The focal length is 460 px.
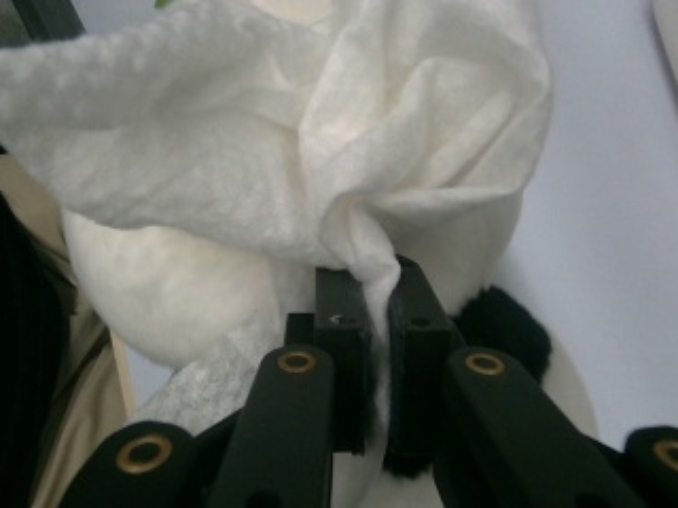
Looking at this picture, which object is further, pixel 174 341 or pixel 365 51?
pixel 174 341

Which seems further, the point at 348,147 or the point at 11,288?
the point at 11,288

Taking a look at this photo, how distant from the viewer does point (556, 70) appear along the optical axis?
11.40 inches

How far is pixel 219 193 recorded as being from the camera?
0.09 meters

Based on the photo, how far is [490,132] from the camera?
9.8 cm

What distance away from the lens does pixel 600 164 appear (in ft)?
0.88

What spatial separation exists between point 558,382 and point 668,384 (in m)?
0.05

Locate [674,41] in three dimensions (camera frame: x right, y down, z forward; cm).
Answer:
(19.6, -12.4, 27.6)

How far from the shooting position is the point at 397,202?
0.10 m

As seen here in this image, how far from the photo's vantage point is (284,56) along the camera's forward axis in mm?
101

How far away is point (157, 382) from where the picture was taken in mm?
234

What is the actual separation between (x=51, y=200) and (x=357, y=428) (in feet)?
1.25

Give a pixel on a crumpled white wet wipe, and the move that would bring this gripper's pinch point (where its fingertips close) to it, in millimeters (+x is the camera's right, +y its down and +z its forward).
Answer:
[293,136], offset (-14, -34, -5)

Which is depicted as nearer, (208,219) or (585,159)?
(208,219)

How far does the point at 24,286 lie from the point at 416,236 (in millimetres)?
341

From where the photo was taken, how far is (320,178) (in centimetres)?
9.5

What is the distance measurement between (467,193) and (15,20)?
151.6cm

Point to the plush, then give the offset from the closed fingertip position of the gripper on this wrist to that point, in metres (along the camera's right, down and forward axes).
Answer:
(174, 286), offset (-0.047, 0.002, 0.007)

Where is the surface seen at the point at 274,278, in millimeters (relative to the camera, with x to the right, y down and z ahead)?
(-16, 6, 116)
